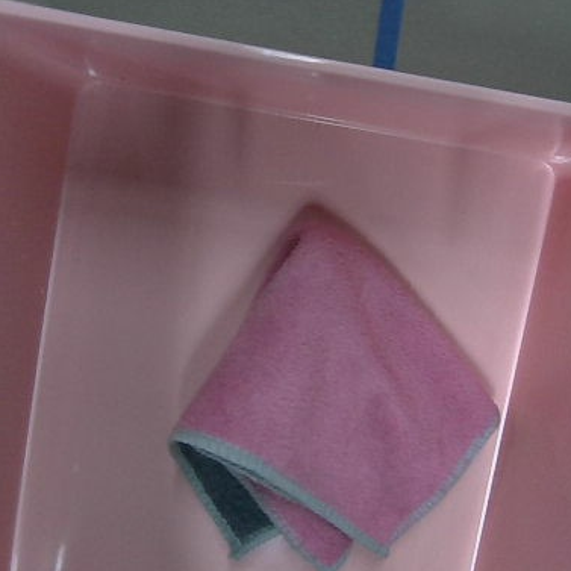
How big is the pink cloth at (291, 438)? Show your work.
Real size ≈ 13.8 cm
Edges: (215, 517), (422, 305)
Size in the image = √((422 − 215)² + (517 − 305)²) = 296 px
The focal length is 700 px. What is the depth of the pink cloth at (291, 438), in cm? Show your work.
Distance from the camera = focal length × real size ÷ size in the image = 700 × 13.8 ÷ 296 = 32.6 cm
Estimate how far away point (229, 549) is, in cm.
33.4
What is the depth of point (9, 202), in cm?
26.7
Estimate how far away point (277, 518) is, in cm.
32.4
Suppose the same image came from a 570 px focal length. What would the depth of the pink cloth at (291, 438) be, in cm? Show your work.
Distance from the camera = focal length × real size ÷ size in the image = 570 × 13.8 ÷ 296 = 26.6 cm
